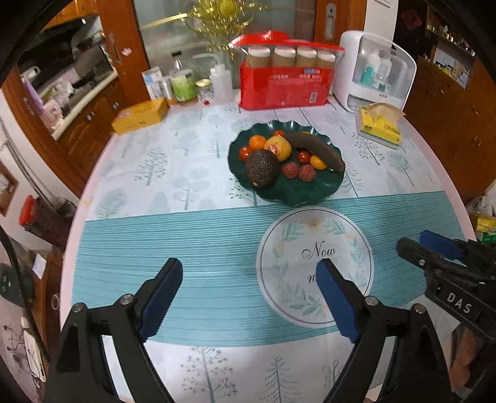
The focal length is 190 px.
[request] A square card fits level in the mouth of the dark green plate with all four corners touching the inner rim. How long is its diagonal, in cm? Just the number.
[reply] 22
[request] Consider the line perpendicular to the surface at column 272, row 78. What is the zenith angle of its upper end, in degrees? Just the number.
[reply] 83
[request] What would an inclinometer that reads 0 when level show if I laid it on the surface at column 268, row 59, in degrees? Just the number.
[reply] 83
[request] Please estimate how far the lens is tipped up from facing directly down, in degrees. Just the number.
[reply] 33
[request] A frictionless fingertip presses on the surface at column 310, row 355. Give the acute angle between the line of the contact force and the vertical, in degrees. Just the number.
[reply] 0
